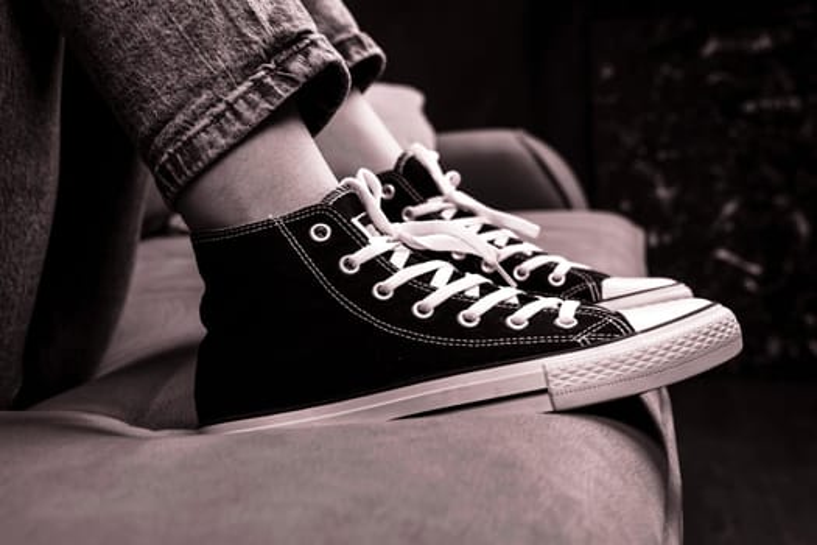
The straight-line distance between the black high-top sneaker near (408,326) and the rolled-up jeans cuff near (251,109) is 13.0 cm.
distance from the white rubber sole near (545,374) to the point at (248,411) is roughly 15.0 cm
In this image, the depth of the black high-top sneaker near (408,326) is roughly 66.8 cm.
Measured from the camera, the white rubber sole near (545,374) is 64.6 cm away.
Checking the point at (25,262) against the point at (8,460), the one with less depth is the point at (8,460).
